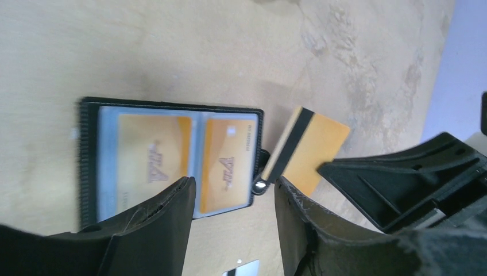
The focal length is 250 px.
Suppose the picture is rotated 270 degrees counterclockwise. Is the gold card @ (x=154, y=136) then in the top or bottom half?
top
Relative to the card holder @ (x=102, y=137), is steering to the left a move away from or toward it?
toward
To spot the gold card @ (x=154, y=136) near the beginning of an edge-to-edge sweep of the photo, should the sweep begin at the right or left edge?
left
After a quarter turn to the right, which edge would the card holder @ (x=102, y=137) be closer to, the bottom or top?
top
